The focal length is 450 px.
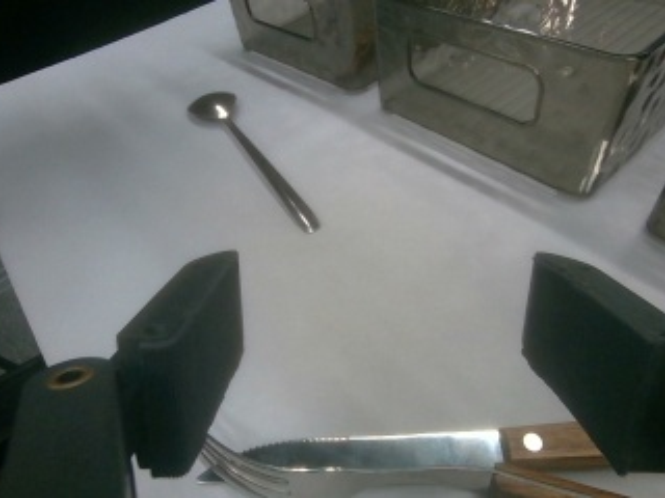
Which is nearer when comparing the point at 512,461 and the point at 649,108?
the point at 512,461

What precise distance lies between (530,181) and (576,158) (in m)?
0.031

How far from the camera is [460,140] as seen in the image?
0.267 meters

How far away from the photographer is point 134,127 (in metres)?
0.340

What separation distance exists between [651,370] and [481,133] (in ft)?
0.681

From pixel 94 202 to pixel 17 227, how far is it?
4.7 centimetres

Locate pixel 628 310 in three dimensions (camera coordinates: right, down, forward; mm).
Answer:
(48, 10, 71)

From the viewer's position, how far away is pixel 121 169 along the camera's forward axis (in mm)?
305

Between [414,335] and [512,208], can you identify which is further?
[512,208]

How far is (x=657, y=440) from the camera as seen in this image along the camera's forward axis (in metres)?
0.067

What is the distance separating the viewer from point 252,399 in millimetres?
182

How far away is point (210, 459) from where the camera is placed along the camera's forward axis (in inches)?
6.51

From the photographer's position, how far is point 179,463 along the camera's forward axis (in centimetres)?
7.1

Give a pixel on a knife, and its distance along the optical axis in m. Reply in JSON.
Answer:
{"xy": [391, 453], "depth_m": 0.159}

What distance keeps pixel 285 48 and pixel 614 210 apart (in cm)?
26.2

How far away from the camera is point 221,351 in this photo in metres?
0.085

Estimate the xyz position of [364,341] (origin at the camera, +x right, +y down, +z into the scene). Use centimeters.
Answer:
(1.4, 3.9, 19.3)
